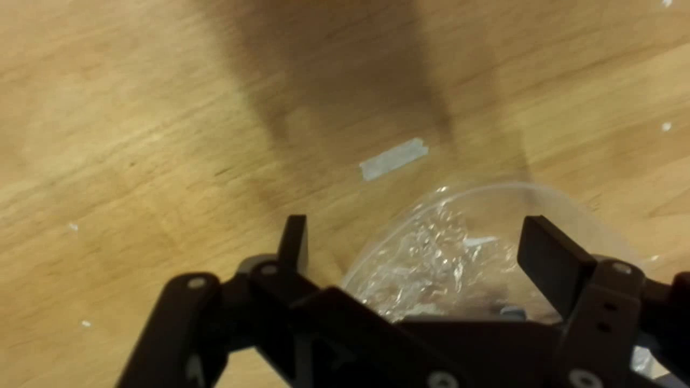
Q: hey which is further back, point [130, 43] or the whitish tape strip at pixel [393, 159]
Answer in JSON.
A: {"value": "whitish tape strip at pixel [393, 159]"}
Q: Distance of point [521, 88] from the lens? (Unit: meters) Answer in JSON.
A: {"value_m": 0.224}
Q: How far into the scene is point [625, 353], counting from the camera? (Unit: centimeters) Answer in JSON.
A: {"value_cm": 7.5}
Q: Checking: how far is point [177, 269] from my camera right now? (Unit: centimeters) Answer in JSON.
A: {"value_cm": 24.8}
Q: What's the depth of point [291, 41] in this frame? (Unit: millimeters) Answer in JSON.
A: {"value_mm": 200}
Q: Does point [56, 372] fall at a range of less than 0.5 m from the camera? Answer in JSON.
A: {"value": true}
